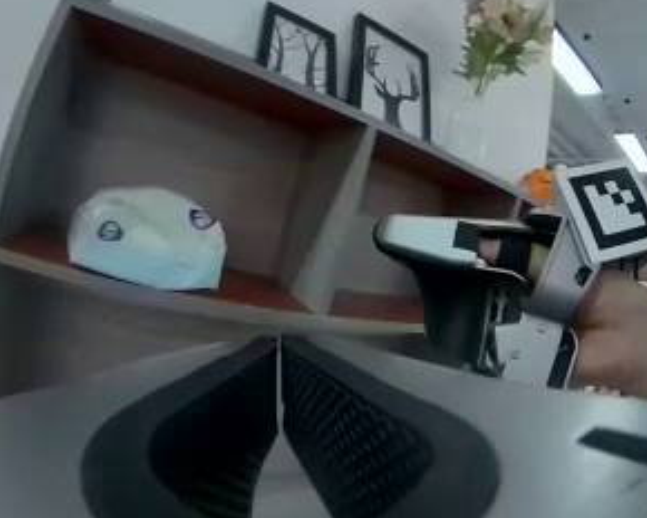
- Please tell me the depth of the spot at (255, 114) as seen from the camera. (Unit: centimeters)
- 39.7 cm
- For this image, determine the depth of the spot at (308, 70). (Unit: centimeters)
- 38.3 cm
- Locate the tissue pack and estimate the distance from the camera (centimeters).
- (146, 240), 27.0 cm
